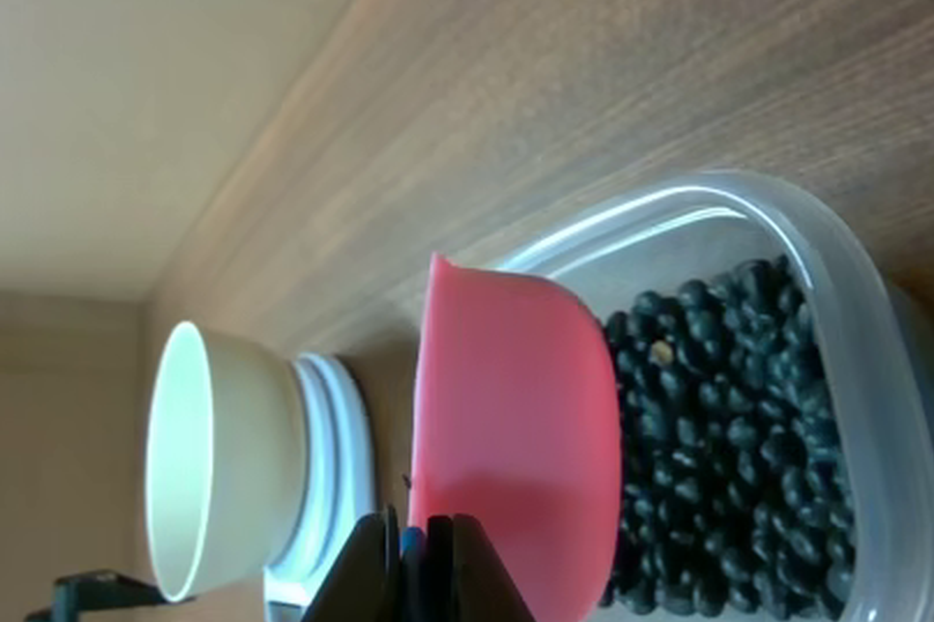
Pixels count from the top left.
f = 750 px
Centering the tool tip on the pink scoop calls for a sideways translation of 1.7 centimeters to the right.
Moving straight along its axis, the tool tip reaches the level of the pink scoop after 3.0 centimeters.
